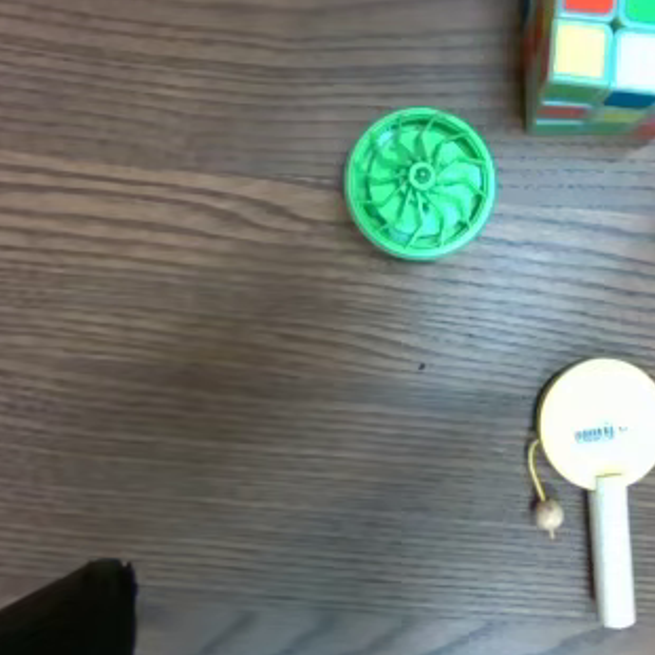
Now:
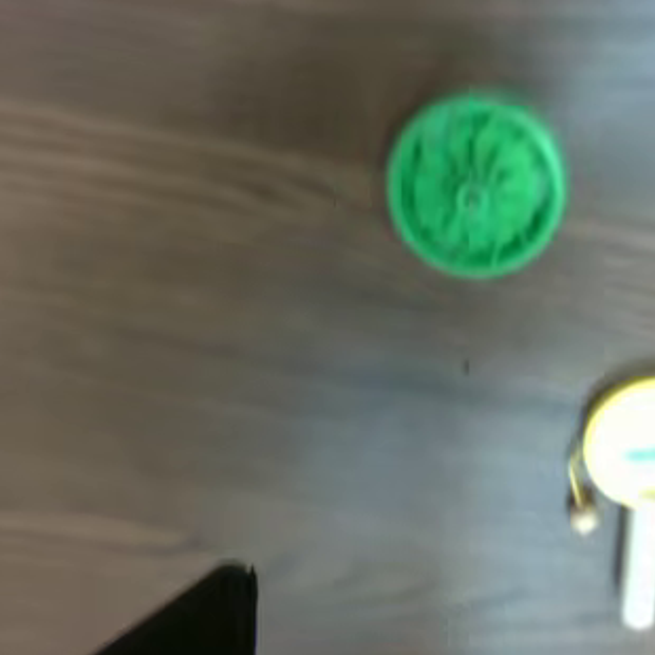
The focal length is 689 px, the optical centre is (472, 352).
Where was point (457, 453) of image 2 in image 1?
[418, 462]
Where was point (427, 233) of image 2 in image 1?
[384, 222]
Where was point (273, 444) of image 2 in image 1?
[232, 475]
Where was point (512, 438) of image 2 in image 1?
[470, 439]
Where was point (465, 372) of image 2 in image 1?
[421, 375]
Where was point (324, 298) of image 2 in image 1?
[285, 313]
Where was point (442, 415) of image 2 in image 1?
[401, 422]
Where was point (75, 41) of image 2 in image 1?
[63, 95]
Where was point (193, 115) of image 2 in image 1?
[167, 152]
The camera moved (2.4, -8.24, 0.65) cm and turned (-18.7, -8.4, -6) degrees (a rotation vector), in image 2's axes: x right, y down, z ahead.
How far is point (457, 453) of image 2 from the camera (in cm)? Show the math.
In image 1: (418, 462)
Lens distortion: small
Without the rotation = (418, 462) rotated by (18.7, 8.4, 6) degrees = (521, 234)
Shift in y = 234 - 453 = -219 px
Pixels from centre = 234 - 352 = -118 px
Depth = (focal length × move down - pixels from centre × move ahead) / shift = (689 × (-8.24) - (-118) × 0.65) / (-219) = (-5677.36 - (-76.7)) / (-219) = -5600.66 / (-219) = 25.6 cm
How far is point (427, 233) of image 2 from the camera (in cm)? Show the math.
In image 1: (384, 222)
Lens distortion: small
Without the rotation = (384, 222) rotated by (18.7, 8.4, 6) degrees = (510, -38)
Shift in y = -38 - 233 = -271 px
Pixels from centre = -38 - 352 = -390 px
Depth = (focal length × move down - pixels from centre × move ahead) / shift = (689 × (-8.24) - (-390) × 0.65) / (-271) = (-5677.36 - (-253.5)) / (-271) = -5423.86 / (-271) = 20.0 cm
